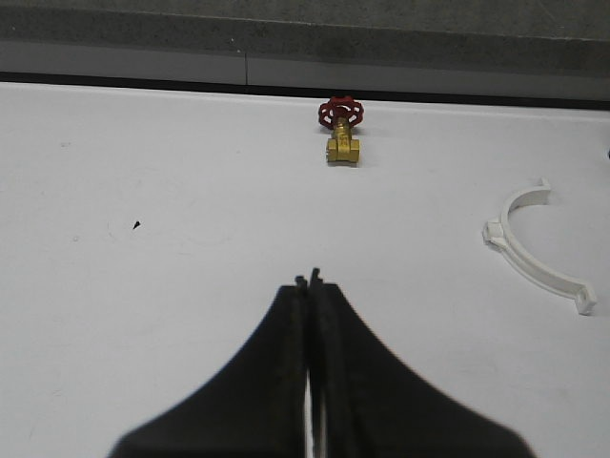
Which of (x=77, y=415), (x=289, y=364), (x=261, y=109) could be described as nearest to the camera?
(x=289, y=364)

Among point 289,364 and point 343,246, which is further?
point 343,246

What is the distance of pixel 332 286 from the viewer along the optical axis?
120mm

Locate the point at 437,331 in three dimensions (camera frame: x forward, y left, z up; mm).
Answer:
(372, -104, -98)

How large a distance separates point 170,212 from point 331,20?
0.941ft

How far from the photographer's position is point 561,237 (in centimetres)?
45.2

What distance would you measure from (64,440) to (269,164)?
11.96 inches

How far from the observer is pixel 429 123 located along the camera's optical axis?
57.3 cm

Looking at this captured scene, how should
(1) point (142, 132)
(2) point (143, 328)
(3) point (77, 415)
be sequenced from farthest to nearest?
(1) point (142, 132), (2) point (143, 328), (3) point (77, 415)

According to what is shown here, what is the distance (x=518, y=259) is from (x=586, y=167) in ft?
0.63

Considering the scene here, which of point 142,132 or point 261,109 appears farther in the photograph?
point 261,109

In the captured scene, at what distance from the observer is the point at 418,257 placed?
0.42 m

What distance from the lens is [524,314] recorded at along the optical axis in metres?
0.39

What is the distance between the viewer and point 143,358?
34.2 cm

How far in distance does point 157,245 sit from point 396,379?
0.37m

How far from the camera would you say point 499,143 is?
0.55m

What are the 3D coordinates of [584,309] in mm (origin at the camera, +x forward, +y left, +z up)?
(389, -230, -84)

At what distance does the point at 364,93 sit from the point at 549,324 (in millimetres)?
351

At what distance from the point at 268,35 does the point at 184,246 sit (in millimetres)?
272

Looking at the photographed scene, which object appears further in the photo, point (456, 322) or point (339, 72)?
point (339, 72)

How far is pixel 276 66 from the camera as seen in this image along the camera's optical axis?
1.888ft

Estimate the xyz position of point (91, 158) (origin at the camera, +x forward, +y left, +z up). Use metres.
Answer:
(0.492, 0.224, 0.051)

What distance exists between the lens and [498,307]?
1.282 ft
